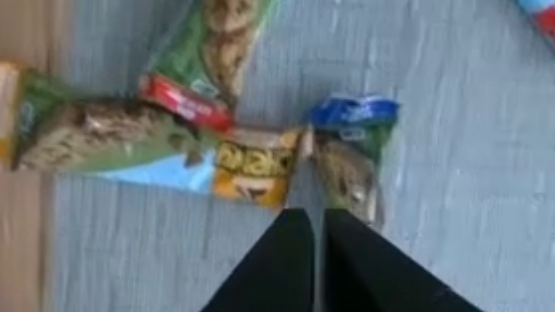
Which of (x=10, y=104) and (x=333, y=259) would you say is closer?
(x=333, y=259)

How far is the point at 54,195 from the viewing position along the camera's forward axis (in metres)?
0.253

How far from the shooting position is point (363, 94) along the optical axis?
27.9 centimetres

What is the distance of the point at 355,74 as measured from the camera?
10.93 inches

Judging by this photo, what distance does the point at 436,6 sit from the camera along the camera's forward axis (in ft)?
0.921

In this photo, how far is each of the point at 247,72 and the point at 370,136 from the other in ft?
0.189

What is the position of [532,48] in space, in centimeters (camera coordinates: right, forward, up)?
(11.7, 29.9, 5.0)

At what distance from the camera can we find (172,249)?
0.895 ft

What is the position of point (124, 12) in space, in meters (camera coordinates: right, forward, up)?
(-0.059, 0.244, 0.055)

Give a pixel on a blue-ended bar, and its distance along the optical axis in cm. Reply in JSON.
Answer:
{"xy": [351, 152], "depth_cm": 26.8}

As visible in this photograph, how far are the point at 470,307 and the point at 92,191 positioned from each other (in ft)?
0.689

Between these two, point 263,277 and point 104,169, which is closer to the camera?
point 263,277

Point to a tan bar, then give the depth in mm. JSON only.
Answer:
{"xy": [134, 138], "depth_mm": 240}

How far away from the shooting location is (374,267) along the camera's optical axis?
0.082 meters

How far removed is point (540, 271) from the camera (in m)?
0.331

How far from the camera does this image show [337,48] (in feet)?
0.894

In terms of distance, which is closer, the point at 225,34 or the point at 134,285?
the point at 225,34

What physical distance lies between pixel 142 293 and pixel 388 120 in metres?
0.127
